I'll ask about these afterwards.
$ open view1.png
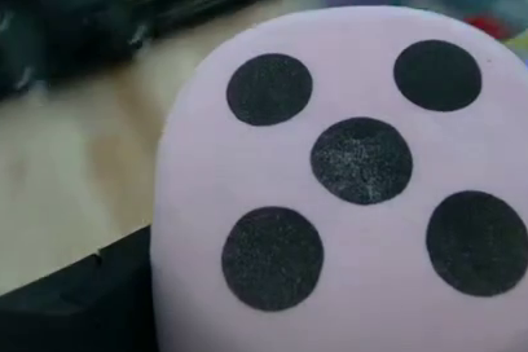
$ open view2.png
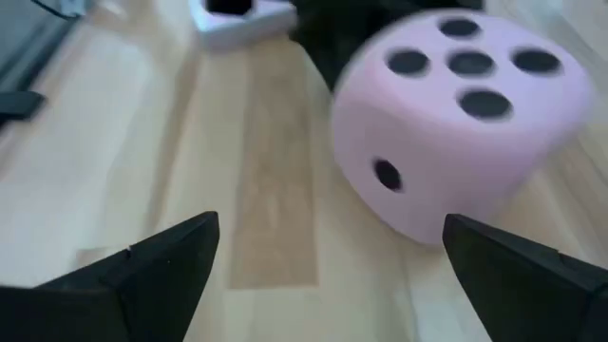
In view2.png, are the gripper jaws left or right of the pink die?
left
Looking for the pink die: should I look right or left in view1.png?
right
